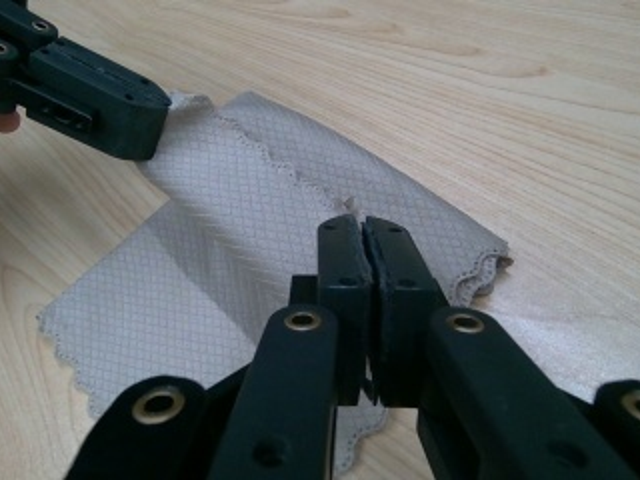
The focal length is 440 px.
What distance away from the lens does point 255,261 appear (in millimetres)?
120

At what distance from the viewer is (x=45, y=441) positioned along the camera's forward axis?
0.491ft

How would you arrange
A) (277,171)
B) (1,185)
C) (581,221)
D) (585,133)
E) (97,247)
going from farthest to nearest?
(1,185) > (97,247) > (585,133) > (581,221) > (277,171)

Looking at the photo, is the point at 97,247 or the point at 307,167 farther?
the point at 97,247

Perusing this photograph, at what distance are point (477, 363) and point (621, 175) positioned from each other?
0.446ft

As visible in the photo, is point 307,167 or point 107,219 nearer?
point 307,167

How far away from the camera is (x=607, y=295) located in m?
0.135

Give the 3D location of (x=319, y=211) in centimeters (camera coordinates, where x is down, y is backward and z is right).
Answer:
(-0.8, -11.7, 0.0)

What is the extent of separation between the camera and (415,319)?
0.076 meters

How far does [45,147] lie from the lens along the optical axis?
0.247 m

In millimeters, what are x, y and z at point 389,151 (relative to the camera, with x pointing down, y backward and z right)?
(-39, -188, 30)

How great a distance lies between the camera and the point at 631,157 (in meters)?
0.160

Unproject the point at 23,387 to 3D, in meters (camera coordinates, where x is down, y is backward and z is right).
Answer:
(0.056, -0.163, -0.112)

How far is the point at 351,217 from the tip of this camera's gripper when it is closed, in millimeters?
16

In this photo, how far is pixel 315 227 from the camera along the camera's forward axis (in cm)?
11.5

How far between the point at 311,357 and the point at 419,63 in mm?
192

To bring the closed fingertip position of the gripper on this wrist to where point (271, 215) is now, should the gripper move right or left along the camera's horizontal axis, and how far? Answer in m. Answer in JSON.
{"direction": "left", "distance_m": 0.023}

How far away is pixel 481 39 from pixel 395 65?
4.4 cm

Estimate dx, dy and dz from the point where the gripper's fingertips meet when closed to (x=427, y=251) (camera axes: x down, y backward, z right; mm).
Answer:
(-5, -19, 23)

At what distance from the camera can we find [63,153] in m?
0.240

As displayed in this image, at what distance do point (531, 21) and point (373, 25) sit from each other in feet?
0.266

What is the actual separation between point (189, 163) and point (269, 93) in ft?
0.345

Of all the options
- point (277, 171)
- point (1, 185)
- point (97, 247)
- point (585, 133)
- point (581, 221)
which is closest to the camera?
point (277, 171)

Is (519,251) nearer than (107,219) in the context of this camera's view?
Yes

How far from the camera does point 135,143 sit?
0.462 ft

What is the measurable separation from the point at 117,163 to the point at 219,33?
0.111 metres

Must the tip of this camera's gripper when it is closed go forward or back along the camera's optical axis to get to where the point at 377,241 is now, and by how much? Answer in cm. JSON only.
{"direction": "back", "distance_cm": 1.8}
